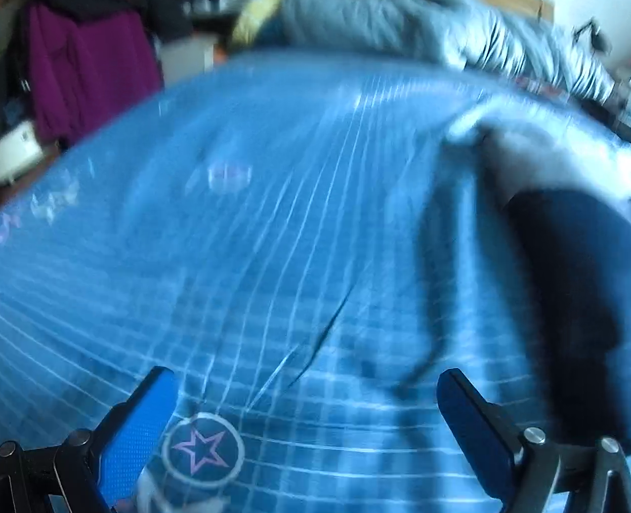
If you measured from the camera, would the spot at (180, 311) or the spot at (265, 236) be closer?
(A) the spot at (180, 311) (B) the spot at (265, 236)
(A)
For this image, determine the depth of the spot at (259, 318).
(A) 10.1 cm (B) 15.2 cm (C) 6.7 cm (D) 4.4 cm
(B)
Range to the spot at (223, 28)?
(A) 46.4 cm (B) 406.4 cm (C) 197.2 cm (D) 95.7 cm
(D)
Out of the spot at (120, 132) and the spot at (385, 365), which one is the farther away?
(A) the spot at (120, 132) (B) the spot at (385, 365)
(A)
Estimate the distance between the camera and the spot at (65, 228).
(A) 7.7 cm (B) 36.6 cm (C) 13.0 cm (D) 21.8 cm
(D)
